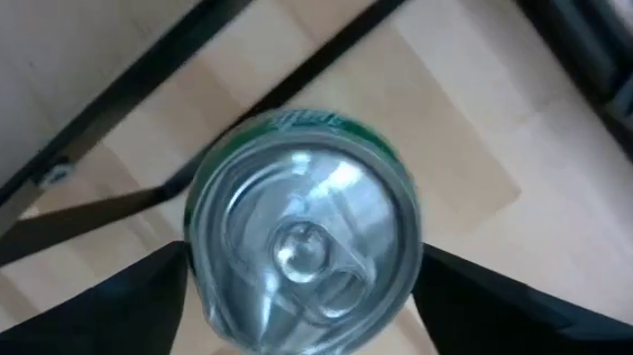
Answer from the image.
1. Do the fingers need to come up or go down in the wrist cam's view to aim at the green can near (302, 254)?
up
2. To get my fingers lined up with the green can near (302, 254), which way and how far do I move sideways?
0.3 centimeters to the left
